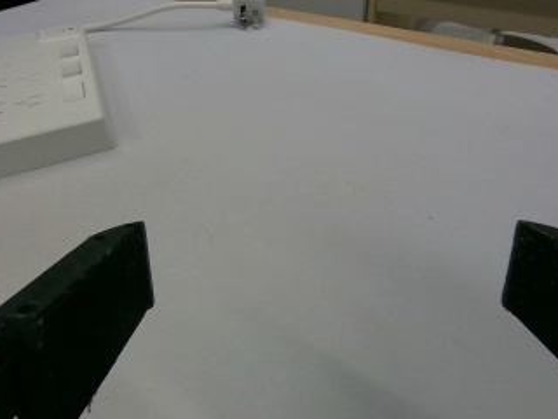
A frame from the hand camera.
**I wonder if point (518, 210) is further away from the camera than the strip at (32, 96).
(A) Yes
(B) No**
B

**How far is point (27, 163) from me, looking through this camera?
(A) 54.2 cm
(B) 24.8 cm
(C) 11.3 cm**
B

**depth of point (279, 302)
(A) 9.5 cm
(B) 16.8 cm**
B

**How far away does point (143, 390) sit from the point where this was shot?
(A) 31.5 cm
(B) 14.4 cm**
B

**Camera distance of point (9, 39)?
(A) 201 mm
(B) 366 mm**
B

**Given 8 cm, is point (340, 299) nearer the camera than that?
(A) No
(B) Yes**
A

